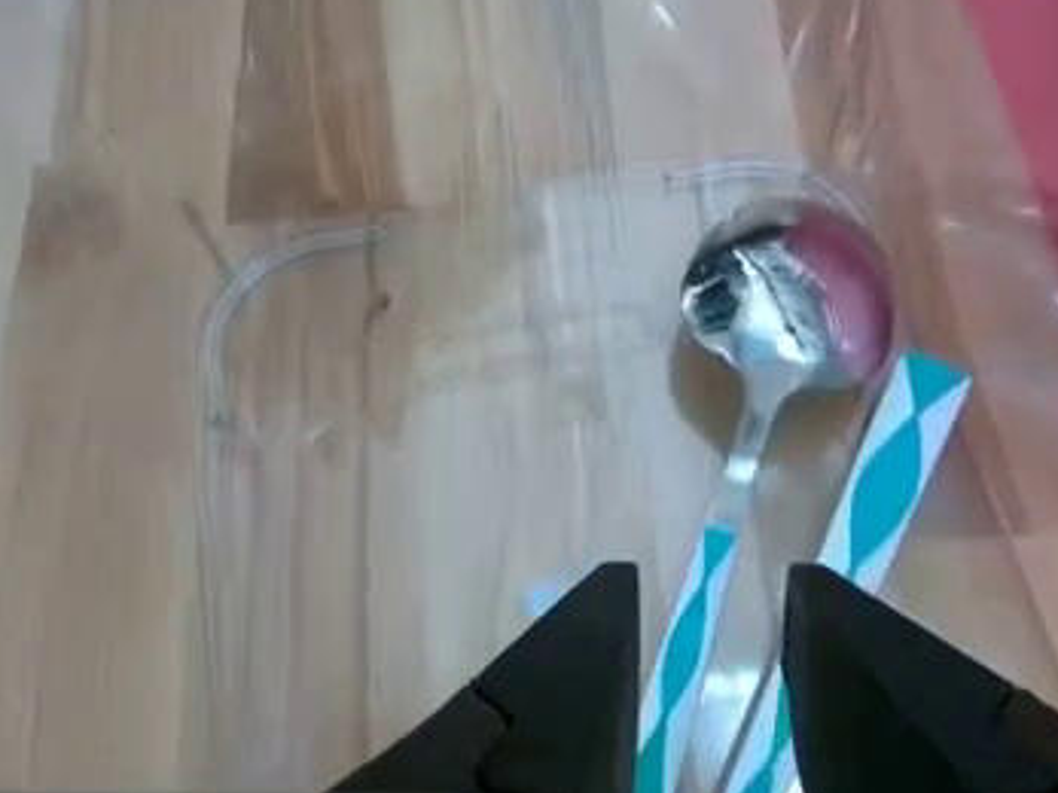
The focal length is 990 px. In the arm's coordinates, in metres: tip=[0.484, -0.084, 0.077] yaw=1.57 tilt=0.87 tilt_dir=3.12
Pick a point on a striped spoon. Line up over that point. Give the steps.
Striped spoon: at (745, 459)
Going straight down, the gripper lands at: (674, 734)
Gap right in the image ≈ 0.016 m
Gap up in the image ≈ 0.054 m
Image right, in the arm's axes = (cos(yaw), sin(yaw)) = (cos(1.57), sin(1.57)) = (0.001, 1.000)
Image up, in the arm's axes = (-sin(yaw), cos(yaw)) = (-1.000, 0.001)
Move = gap right × image right + gap up × image up = 0.016 × (0.001, 1.000) + 0.054 × (-1.000, 0.001) = (-0.054, 0.016) m
Goal = tip + move = (0.484, -0.084) + (-0.054, 0.016) = (0.430, -0.068) m
Length of the move = √((-0.054)² + 0.016²) = 0.056 m
Already lined up (within 0.02 m)? 0.056 ≥ 0.02, so no
